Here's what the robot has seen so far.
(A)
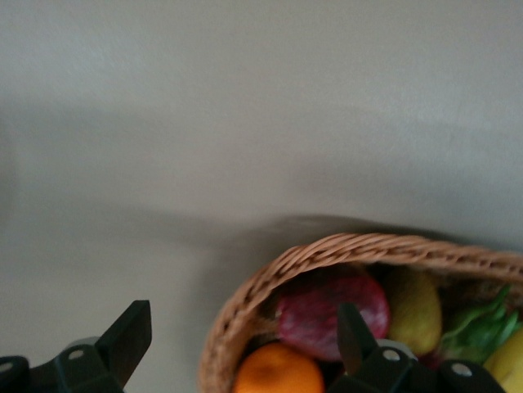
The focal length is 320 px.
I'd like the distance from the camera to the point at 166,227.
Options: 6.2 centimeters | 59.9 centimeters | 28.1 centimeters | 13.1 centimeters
28.1 centimeters
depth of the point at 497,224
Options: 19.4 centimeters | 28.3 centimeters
28.3 centimeters
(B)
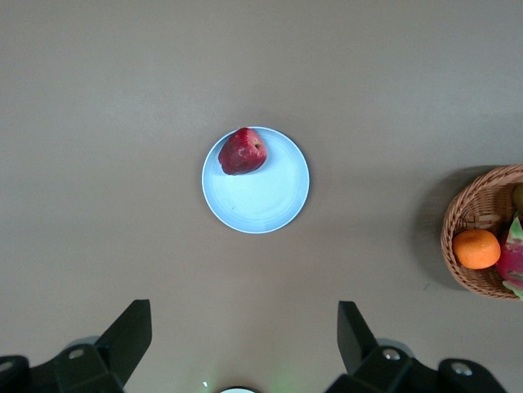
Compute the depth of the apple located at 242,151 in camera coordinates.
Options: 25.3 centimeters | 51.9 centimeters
51.9 centimeters
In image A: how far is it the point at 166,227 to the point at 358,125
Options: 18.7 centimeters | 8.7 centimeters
18.7 centimeters
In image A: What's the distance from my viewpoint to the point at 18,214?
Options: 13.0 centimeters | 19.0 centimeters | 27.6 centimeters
27.6 centimeters
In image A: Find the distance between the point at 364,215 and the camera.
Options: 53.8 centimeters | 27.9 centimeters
27.9 centimeters
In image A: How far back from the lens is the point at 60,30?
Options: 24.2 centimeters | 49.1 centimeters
24.2 centimeters
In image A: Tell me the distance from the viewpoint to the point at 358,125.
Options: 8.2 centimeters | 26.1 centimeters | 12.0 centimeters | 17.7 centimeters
26.1 centimeters
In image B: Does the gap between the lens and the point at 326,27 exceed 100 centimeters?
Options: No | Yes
No
